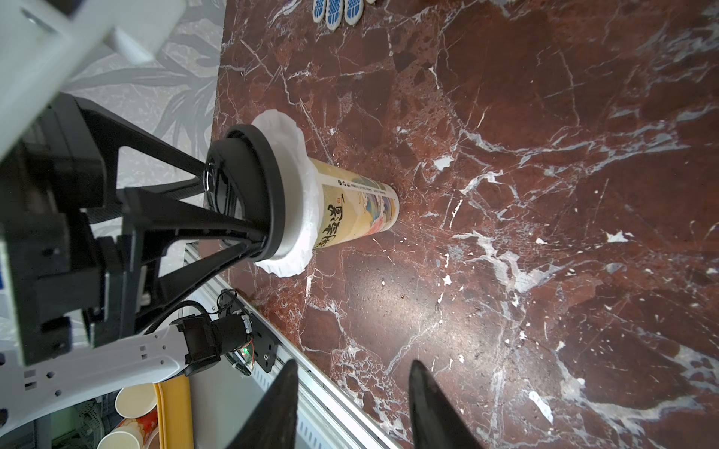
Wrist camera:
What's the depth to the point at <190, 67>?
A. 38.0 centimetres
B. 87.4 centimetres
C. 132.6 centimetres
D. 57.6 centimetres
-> D. 57.6 centimetres
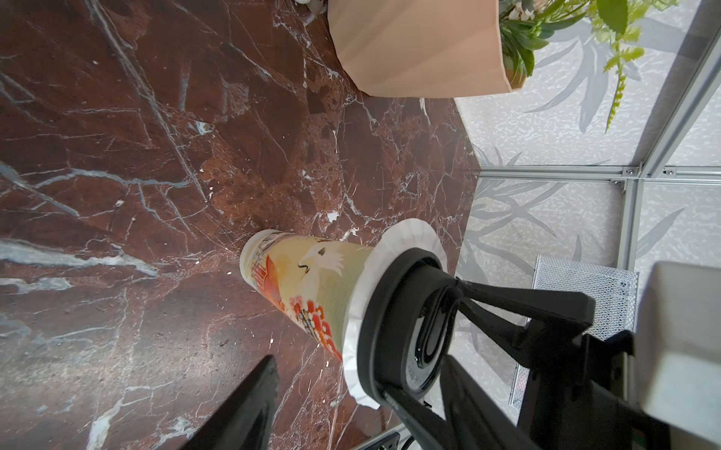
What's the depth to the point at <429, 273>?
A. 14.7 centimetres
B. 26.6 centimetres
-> A. 14.7 centimetres
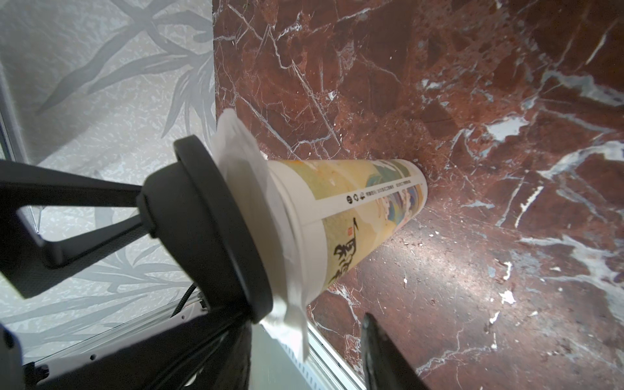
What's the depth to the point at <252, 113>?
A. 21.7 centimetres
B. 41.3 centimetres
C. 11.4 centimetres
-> B. 41.3 centimetres
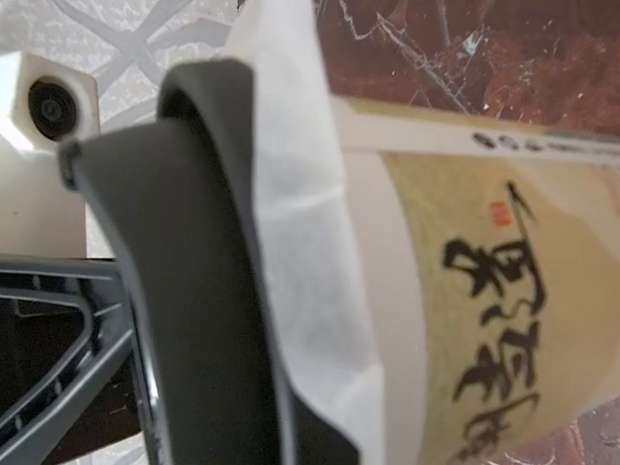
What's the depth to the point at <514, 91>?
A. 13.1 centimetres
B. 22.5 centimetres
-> B. 22.5 centimetres
